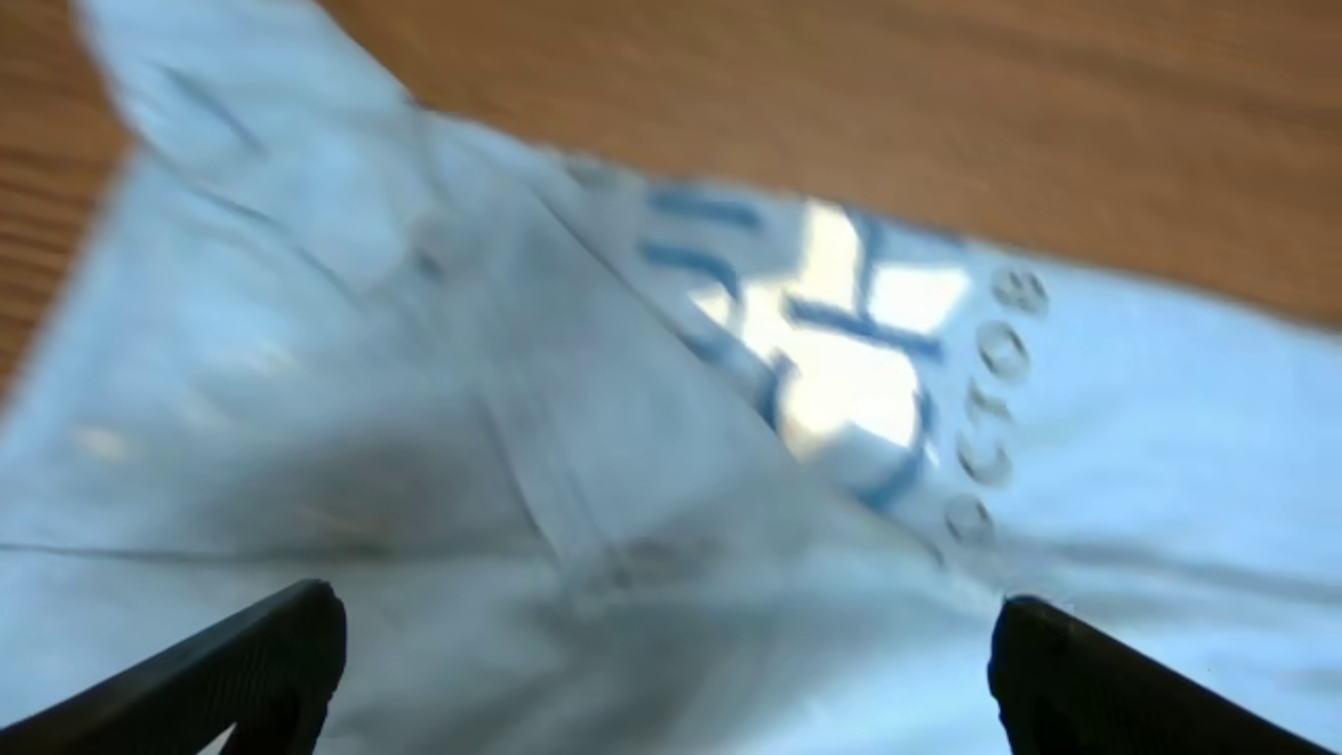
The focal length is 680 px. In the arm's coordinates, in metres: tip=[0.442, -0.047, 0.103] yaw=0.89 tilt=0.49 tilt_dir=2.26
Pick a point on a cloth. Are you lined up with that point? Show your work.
Cloth: pixel (630, 422)
Where the gripper would land: (628, 500)
Gap right in the image ≈ 0.000 m
Gap up in the image ≈ 0.023 m
Image right, in the arm's axes = (cos(yaw), sin(yaw)) = (cos(0.89), sin(0.89)) = (0.629, 0.777)
Image up, in the arm's axes = (-sin(yaw), cos(yaw)) = (-0.777, 0.629)
Move = gap right × image right + gap up × image up = 0.000 × (0.629, 0.777) + 0.023 × (-0.777, 0.629) = (-0.018, 0.014) m
Target = tip + move = (0.442, -0.047) + (-0.018, 0.014) = (0.424, -0.033) m
Distance to move = √((-0.018)² + 0.014²) = 0.023 m
Lined up (within 0.02 m)? 0.023 ≥ 0.02, so no
